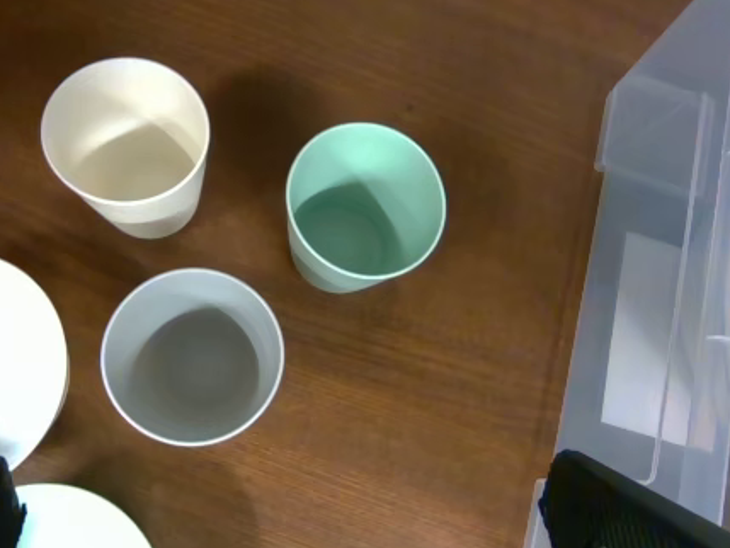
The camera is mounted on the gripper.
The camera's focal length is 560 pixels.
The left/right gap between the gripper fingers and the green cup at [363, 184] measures 4.4 cm right.
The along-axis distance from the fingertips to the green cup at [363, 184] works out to 24.3 cm.
